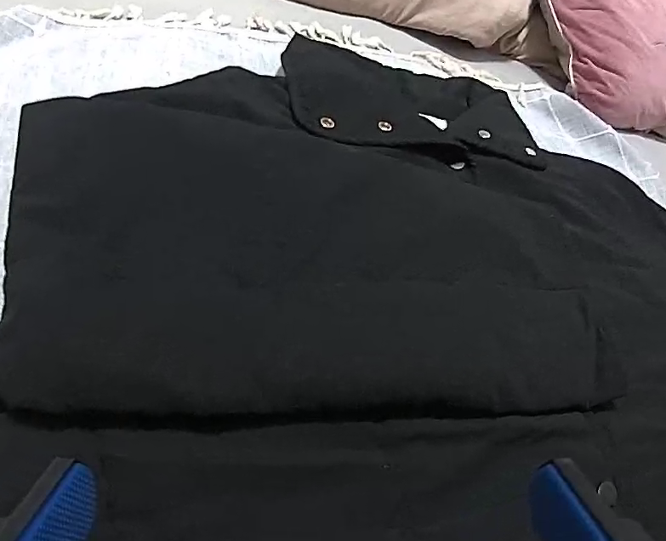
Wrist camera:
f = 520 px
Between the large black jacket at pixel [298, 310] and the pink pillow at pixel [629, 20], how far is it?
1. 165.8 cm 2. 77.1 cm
2. 77.1 cm
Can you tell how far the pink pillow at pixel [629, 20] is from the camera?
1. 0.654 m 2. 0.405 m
1. 0.654 m
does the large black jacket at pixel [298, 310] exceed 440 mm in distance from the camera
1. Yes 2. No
2. No
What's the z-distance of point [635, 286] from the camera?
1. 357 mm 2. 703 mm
1. 357 mm
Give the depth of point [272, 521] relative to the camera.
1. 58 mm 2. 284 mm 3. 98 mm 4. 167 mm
4. 167 mm
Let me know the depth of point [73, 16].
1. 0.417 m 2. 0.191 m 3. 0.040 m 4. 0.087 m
1. 0.417 m
